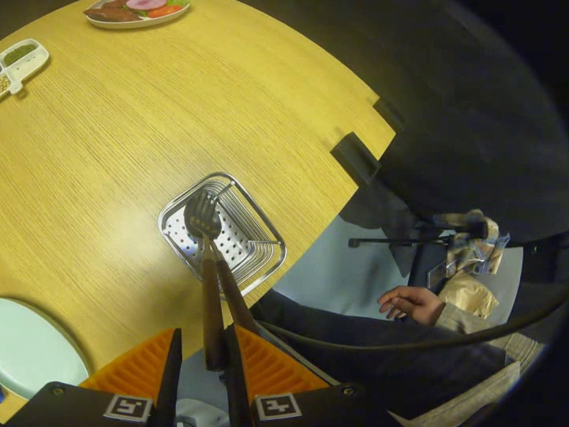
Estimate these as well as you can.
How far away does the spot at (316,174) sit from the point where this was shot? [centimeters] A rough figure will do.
Around 37cm.
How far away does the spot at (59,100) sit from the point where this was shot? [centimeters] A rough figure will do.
Around 22cm.
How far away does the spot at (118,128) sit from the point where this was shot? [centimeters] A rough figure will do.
Around 26cm.
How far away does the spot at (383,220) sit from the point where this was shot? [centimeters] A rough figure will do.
Around 126cm.
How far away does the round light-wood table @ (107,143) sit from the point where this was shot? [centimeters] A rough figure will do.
Around 25cm.
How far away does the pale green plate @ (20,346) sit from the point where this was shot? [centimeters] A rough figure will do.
Around 14cm.
